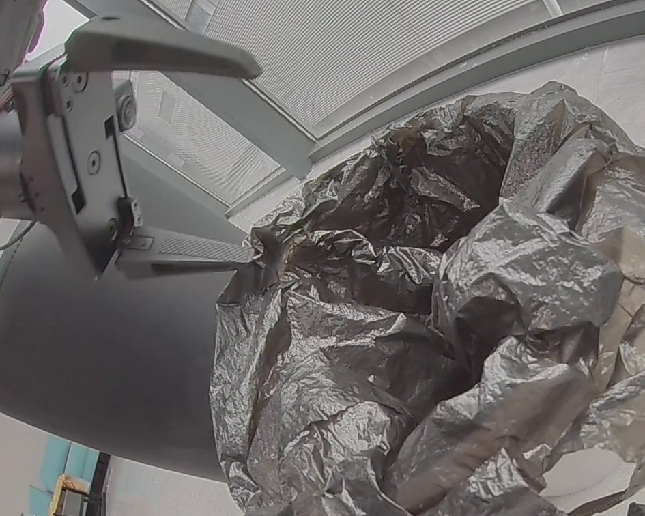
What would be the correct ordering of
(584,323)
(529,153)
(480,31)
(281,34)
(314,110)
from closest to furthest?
(584,323)
(529,153)
(480,31)
(281,34)
(314,110)

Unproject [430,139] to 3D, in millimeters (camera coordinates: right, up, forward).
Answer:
(59, 72, 201)

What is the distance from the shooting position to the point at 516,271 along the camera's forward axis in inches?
2.66

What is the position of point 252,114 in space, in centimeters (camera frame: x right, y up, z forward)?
(-28.6, 54.6, 139.5)

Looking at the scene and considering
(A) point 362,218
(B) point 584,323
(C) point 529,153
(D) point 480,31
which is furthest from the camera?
(D) point 480,31

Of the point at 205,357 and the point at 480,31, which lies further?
the point at 480,31

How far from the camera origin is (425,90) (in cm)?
90.3

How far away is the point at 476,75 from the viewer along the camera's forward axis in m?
0.768

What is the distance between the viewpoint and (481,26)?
0.730 meters

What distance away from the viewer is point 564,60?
1.848 ft

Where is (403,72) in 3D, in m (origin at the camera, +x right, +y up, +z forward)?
(0.202, 0.549, 0.990)

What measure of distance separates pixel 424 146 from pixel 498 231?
0.484ft

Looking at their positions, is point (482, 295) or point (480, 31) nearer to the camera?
point (482, 295)

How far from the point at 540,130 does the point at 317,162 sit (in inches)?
56.60

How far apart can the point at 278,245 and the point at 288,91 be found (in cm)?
123.4

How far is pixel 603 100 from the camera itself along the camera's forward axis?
0.410 meters

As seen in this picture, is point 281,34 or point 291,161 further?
point 291,161

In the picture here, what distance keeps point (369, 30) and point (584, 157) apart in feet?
3.374

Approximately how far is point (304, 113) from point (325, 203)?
49.99 inches

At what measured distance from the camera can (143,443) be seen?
344 mm

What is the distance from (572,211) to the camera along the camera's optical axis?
0.249ft

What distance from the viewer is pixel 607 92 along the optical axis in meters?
0.412

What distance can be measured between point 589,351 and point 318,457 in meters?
0.092
